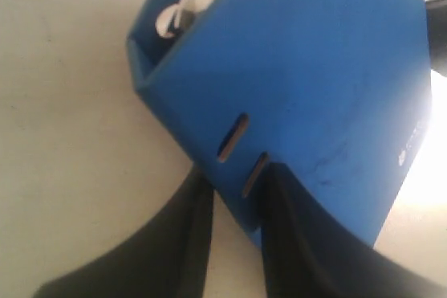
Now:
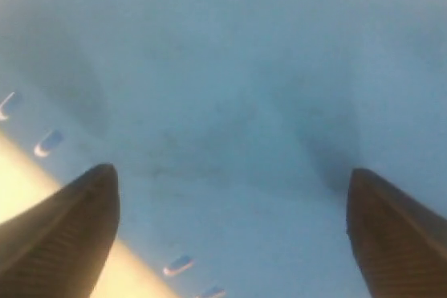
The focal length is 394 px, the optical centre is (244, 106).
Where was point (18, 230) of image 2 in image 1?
on the gripper
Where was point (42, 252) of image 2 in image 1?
on the gripper
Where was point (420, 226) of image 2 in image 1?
on the gripper
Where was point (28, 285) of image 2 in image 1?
on the gripper
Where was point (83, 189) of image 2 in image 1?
on the gripper
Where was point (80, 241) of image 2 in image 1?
on the gripper
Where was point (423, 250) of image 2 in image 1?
on the gripper
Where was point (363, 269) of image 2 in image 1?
on the gripper
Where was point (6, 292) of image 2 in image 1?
on the gripper
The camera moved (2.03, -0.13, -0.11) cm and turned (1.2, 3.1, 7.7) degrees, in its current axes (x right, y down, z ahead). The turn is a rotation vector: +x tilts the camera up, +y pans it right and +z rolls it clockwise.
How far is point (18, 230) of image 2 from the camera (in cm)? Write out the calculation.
Same point in image 1: it moves with the camera, so can't triangulate
Depth: about 7.7 cm
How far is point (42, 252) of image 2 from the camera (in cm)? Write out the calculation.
Same point in image 1: it moves with the camera, so can't triangulate
Depth: about 7.4 cm
